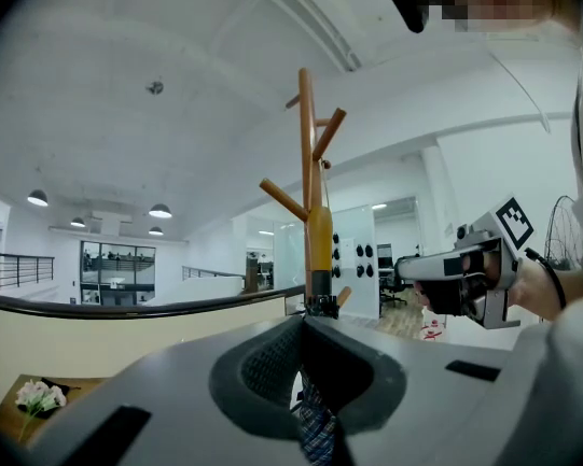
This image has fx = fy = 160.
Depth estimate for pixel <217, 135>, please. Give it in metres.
2.85m.
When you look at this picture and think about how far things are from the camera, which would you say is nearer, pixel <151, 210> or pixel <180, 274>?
Pixel <151, 210>.
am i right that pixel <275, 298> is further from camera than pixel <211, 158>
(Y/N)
N.
